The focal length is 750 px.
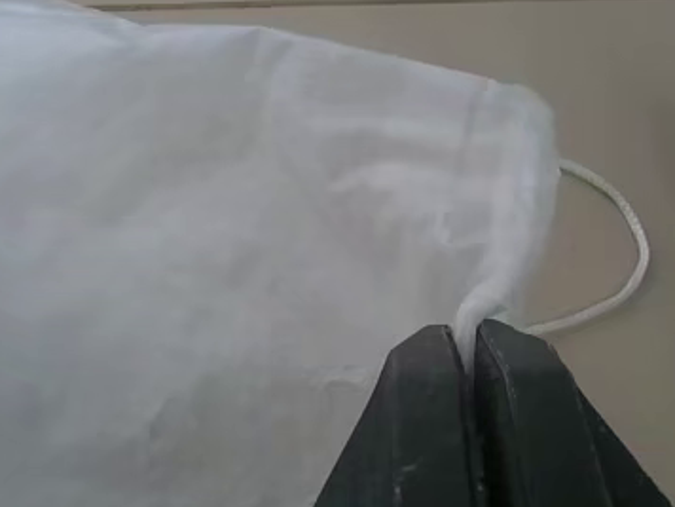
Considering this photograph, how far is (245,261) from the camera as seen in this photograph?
4.82 inches

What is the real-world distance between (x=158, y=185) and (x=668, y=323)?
133mm

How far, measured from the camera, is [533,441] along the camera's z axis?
0.220ft

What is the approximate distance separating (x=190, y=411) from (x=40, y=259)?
0.107 feet

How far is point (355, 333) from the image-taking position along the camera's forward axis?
0.118m

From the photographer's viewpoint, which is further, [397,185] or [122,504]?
[397,185]

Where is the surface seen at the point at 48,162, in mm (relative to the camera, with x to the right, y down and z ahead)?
(-48, -15, 130)

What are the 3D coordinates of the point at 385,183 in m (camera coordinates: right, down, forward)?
(0.008, -0.012, 0.130)

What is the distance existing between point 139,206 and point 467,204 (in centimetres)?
5.4

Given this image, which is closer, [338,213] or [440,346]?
[440,346]

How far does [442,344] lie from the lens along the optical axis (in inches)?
3.44

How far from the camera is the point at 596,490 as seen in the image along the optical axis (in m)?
0.062

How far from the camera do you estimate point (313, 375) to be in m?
0.112

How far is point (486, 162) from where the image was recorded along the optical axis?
0.127 meters

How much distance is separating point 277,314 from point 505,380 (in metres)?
0.049

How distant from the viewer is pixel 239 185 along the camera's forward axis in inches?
5.28

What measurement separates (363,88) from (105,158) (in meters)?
0.048

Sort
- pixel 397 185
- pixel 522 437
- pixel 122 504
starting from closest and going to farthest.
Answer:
pixel 522 437
pixel 122 504
pixel 397 185

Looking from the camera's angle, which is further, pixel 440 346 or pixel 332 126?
pixel 332 126

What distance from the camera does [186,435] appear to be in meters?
0.100

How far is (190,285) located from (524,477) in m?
0.066

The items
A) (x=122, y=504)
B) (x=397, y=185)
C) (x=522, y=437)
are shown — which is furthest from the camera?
(x=397, y=185)

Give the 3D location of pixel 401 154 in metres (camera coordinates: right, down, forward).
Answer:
(0.011, -0.017, 0.132)
